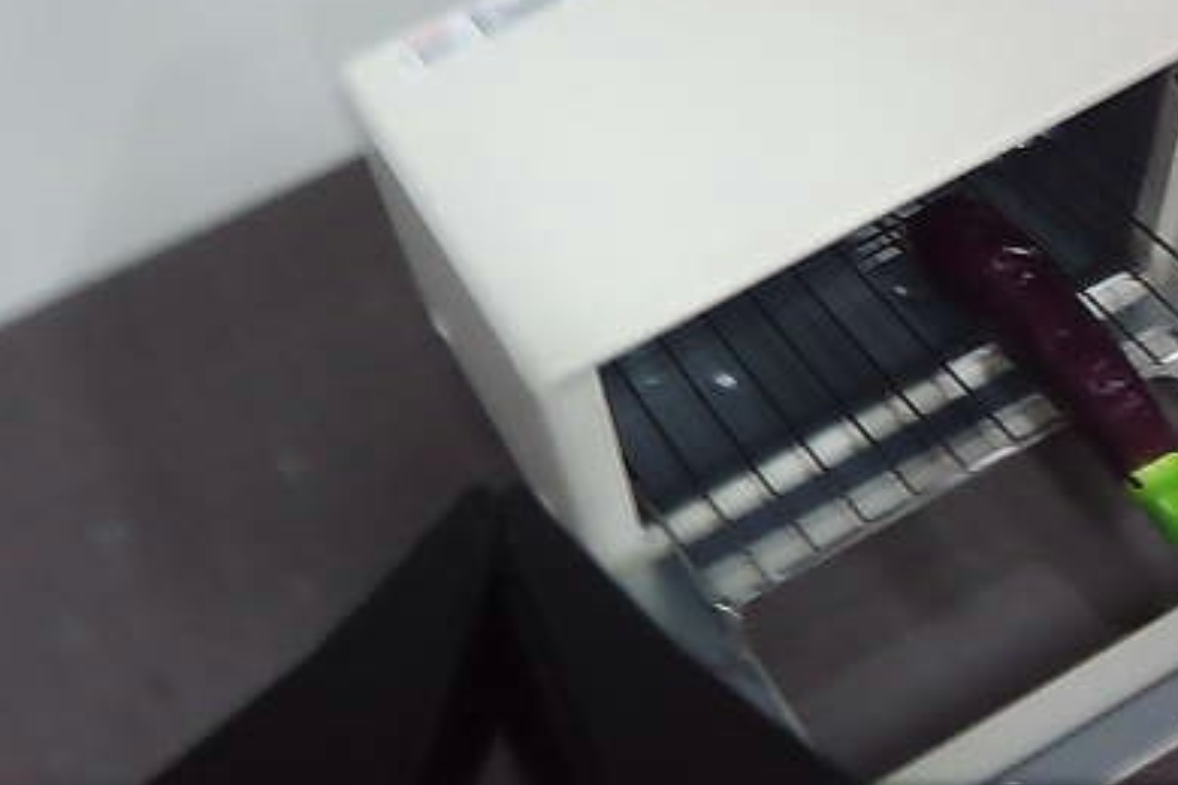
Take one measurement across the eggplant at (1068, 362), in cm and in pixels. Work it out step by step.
Real size ≈ 3.4 cm
Endpoints: (1042, 388), (1103, 330)
Size in pixels = sqrt((1103 - 1042)^2 + (388 - 330)^2) = 84 px
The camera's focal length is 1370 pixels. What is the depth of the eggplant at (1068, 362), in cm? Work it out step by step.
Depth = focal length * real size / size in pixels = 1370 * 3.4 / 84 = 55.5 cm
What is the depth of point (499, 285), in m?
0.49
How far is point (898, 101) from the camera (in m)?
0.51
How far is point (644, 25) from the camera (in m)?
0.57
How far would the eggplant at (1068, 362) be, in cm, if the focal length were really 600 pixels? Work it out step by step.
Depth = focal length * real size / size in pixels = 600 * 3.4 / 84 = 24.3 cm
